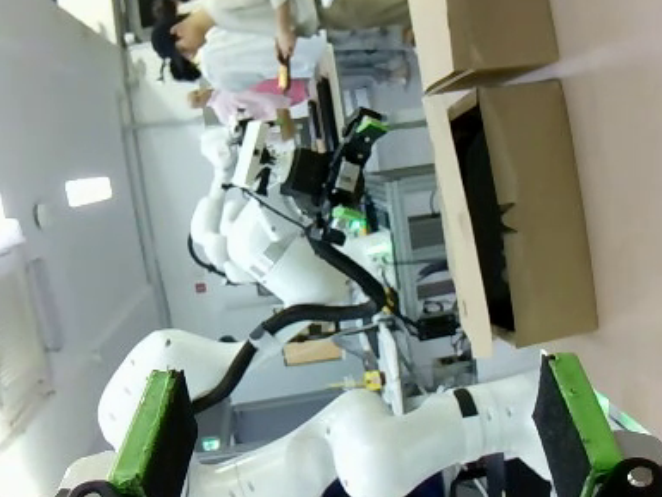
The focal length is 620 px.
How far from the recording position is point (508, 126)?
548 millimetres

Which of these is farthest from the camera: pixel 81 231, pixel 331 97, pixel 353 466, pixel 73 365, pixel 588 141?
pixel 81 231

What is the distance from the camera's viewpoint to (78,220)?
13.052 ft

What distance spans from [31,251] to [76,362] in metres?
0.77

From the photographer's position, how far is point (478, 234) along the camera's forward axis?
0.65 metres

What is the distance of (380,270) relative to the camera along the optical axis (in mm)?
2390

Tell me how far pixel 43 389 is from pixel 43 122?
1.61 meters

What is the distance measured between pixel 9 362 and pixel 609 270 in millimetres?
2821

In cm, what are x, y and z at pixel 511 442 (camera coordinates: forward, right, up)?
(87.3, 26.6, -28.8)

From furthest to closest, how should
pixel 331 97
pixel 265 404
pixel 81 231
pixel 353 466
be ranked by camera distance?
pixel 265 404, pixel 81 231, pixel 331 97, pixel 353 466

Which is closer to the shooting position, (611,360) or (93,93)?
(611,360)

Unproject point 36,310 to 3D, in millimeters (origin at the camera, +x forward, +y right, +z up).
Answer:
(3088, -1562, -343)

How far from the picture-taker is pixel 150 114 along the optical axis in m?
5.63

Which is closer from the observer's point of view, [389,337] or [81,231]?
[389,337]

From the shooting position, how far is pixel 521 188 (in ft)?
1.81

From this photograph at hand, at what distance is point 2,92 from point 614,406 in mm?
3306

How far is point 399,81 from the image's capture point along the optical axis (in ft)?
13.94

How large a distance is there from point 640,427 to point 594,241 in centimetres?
17.8

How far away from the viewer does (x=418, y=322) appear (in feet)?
7.63

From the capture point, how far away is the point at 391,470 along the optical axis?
2.650 ft

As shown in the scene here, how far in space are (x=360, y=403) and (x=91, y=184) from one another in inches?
155.92

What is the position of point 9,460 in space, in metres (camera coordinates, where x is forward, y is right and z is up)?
(2.464, -1.437, -0.966)

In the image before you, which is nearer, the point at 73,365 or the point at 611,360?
the point at 611,360
